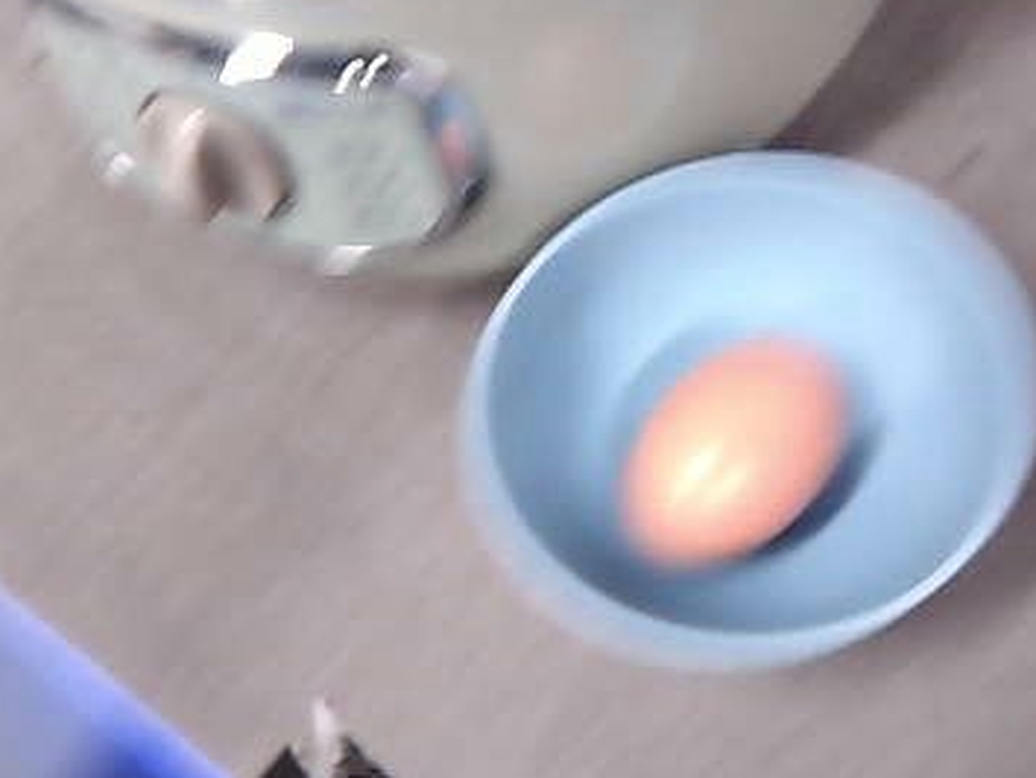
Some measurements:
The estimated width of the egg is 4.3 centimeters.
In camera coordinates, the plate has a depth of 30.5 centimeters.
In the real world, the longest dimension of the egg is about 6.3 centimeters.
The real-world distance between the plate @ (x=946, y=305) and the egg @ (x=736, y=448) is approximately 5.6 centimeters.
